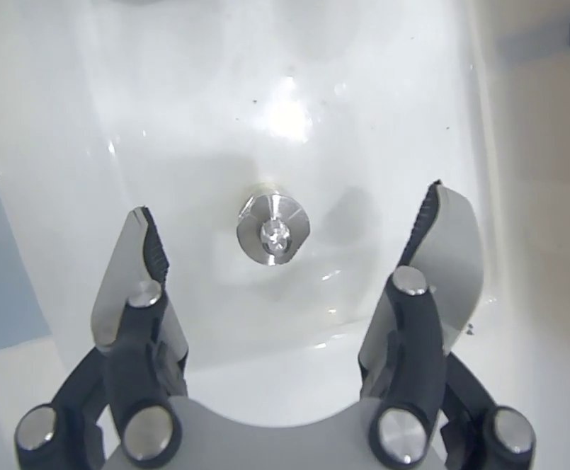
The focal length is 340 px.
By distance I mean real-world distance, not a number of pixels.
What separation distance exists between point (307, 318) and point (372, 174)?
0.080 meters

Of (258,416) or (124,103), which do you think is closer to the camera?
(124,103)

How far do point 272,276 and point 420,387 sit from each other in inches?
4.30

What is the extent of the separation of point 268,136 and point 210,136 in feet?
0.085

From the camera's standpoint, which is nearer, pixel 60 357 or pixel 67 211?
pixel 67 211

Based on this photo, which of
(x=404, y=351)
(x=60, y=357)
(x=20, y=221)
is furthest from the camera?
(x=60, y=357)

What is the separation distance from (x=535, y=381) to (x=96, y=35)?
27.7cm

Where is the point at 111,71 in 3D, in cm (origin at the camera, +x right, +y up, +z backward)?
(-7.7, 7.1, -14.0)

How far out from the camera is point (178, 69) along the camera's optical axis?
0.142m

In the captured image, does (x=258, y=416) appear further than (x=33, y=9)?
Yes

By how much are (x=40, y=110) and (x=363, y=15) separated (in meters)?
0.150

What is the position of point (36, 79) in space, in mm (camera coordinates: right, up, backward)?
(-108, 67, -137)

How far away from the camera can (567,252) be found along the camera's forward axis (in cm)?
13.6

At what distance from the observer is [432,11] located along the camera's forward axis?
0.144 m

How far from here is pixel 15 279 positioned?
161mm

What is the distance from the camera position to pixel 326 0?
0.459 feet

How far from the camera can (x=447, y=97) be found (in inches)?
6.09

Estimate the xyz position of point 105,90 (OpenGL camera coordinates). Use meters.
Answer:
(-0.080, 0.063, -0.142)

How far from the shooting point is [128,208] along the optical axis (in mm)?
157

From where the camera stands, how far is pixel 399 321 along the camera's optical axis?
79 mm

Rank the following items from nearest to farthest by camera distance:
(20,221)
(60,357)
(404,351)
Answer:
1. (404,351)
2. (20,221)
3. (60,357)

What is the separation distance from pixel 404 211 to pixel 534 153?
62mm

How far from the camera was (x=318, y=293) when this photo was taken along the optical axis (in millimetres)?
176
